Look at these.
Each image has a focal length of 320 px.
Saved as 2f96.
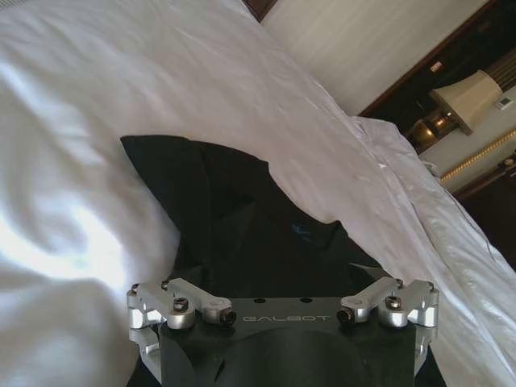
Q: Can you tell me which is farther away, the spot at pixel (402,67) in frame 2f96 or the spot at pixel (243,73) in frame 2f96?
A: The spot at pixel (402,67) in frame 2f96
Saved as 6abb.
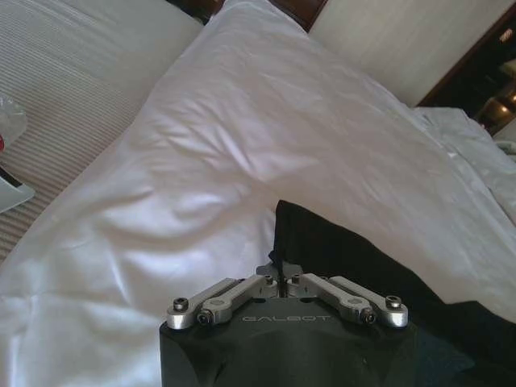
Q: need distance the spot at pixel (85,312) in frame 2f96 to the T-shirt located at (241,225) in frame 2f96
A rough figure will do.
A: 17 centimetres
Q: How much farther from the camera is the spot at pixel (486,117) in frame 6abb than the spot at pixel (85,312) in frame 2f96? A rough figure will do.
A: 210 centimetres
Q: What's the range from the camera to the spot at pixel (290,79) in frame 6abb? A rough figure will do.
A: 81 centimetres
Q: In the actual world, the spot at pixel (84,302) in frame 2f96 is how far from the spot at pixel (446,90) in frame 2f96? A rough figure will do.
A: 265 centimetres
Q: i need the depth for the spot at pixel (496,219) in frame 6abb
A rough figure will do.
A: 96 centimetres
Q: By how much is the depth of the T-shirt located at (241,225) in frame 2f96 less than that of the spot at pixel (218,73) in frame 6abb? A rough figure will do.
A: 28 centimetres
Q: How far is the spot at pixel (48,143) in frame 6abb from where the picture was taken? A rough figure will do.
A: 51 centimetres
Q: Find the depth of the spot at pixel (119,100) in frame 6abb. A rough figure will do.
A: 69 centimetres
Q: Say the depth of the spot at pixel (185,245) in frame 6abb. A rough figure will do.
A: 30 centimetres
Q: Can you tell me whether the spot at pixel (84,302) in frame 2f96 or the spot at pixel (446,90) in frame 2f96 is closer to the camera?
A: The spot at pixel (84,302) in frame 2f96
